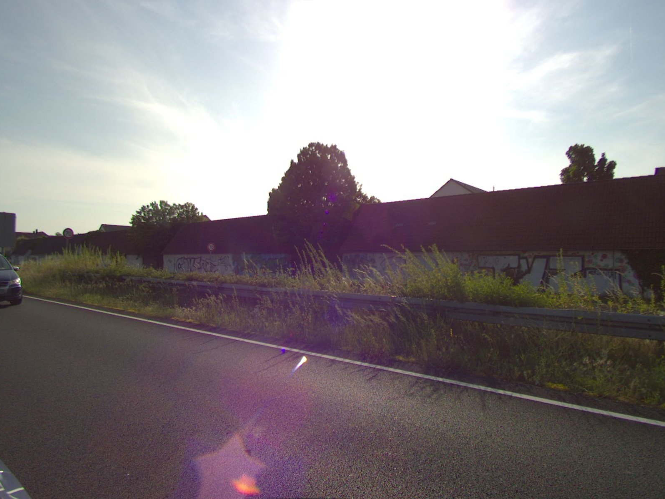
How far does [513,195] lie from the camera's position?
28.1 metres

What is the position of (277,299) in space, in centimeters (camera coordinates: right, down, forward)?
(-131, 113, 963)

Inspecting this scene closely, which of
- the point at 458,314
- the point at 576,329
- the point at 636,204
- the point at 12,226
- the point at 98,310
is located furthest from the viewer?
the point at 12,226

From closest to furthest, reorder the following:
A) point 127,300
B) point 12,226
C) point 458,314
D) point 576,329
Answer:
point 576,329, point 458,314, point 127,300, point 12,226

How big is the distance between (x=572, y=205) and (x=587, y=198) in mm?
854

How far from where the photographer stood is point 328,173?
110ft

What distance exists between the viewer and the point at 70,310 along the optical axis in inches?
450

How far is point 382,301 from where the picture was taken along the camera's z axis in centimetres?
792

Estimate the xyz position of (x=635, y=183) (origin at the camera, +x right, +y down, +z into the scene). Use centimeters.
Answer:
(1677, -357, 2397)

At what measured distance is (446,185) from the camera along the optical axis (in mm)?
46437

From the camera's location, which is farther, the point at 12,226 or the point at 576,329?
the point at 12,226

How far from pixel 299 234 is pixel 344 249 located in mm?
3828

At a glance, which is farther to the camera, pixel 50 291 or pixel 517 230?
pixel 517 230

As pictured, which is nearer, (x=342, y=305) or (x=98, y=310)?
(x=342, y=305)

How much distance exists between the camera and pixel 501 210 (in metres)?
27.8

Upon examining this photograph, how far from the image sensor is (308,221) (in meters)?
32.5

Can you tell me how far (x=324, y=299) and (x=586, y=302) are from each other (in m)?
4.30

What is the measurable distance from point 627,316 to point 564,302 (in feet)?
2.58

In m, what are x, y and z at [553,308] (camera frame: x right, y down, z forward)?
(3.37, 0.87, 6.54)

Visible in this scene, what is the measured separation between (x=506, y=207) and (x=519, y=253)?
378 cm

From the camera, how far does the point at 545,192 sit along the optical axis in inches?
1061

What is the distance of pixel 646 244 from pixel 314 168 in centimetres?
2198

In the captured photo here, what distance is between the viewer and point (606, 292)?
73.7ft
